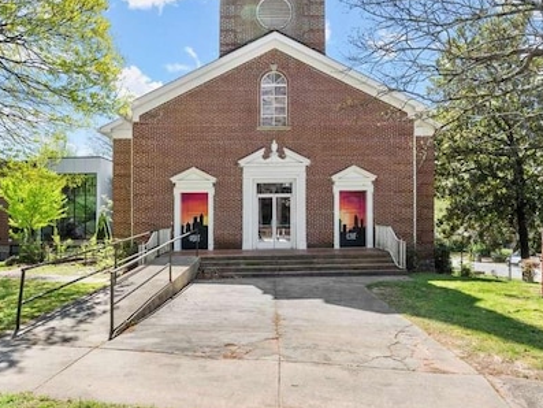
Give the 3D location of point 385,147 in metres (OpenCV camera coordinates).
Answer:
(4.56, -2.25, 17.66)

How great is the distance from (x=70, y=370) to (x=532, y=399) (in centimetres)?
520

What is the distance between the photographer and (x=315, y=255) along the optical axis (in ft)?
49.8

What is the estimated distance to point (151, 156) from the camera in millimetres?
17921

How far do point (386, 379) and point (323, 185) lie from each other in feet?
42.2

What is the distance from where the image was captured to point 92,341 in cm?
653

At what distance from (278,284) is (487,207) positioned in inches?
593

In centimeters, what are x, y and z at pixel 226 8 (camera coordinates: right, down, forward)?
(-224, -984, 2308)

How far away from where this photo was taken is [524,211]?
72.1 feet

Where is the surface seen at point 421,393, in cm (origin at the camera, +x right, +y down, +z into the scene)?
(162, 203, 463)

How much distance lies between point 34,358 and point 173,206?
12.1m

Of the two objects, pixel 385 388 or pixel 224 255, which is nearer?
pixel 385 388

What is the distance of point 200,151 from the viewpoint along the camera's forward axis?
17895mm

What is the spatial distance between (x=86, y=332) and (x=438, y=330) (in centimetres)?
574

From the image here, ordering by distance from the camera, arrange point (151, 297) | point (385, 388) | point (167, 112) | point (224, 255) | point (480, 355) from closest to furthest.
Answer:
1. point (385, 388)
2. point (480, 355)
3. point (151, 297)
4. point (224, 255)
5. point (167, 112)

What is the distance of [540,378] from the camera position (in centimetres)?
519

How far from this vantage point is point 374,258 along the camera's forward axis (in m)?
15.1

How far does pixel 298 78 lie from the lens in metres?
18.0

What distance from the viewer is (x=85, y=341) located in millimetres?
6530

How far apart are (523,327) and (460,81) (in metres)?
4.54

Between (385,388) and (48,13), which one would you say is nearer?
(385,388)

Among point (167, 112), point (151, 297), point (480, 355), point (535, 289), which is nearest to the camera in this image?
point (480, 355)

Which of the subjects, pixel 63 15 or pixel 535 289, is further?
pixel 535 289
